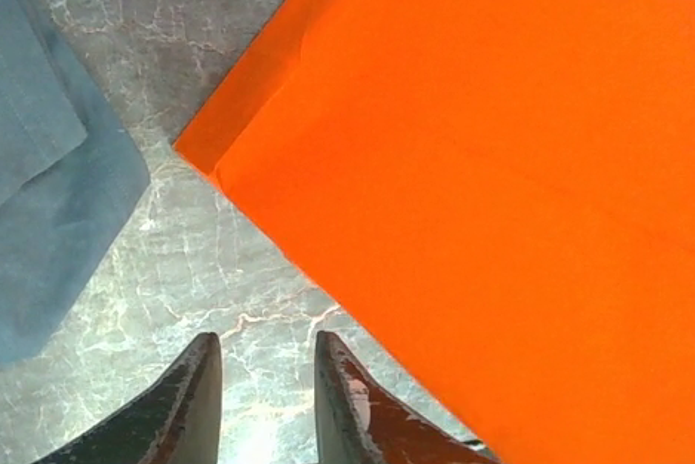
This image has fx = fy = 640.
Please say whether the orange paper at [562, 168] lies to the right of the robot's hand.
yes
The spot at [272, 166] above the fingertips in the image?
Yes.
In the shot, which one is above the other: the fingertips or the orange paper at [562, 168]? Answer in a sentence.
The orange paper at [562, 168] appears above the fingertips in the shot.
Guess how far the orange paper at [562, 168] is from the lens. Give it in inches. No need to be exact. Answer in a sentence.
The distance from the camera to the orange paper at [562, 168] comes out to 6 inches.
